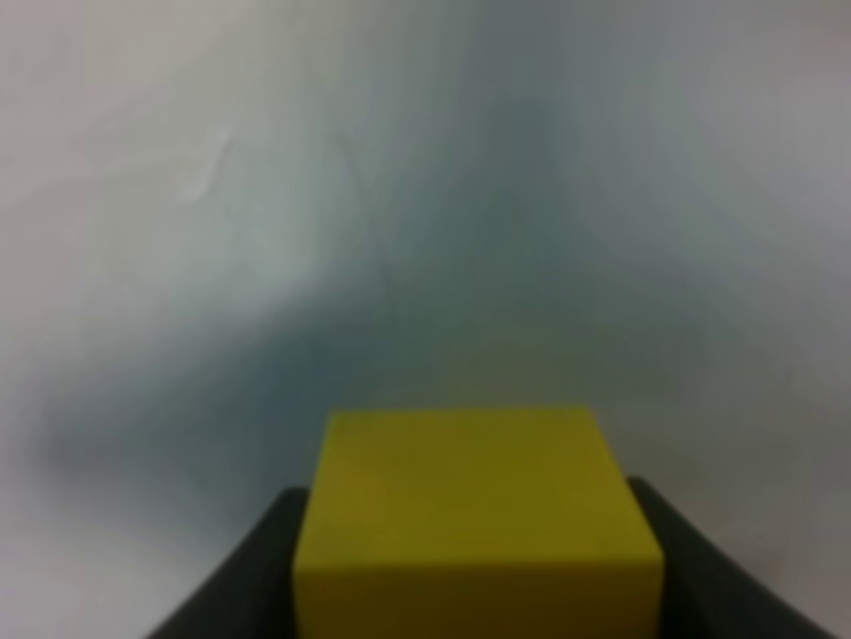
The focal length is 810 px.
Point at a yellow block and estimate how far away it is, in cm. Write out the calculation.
Location: (459, 525)
Edge pixels: (305, 523), (645, 523)
Span in the image = 645 - 305 = 340 px
Actual span ~ 4.2 cm
Depth = focal length * actual span / span in the image = 810 * 4.2 / 340 = 10.0 cm
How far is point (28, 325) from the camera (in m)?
0.14
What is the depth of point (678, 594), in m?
0.09
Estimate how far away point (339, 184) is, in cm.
13.7
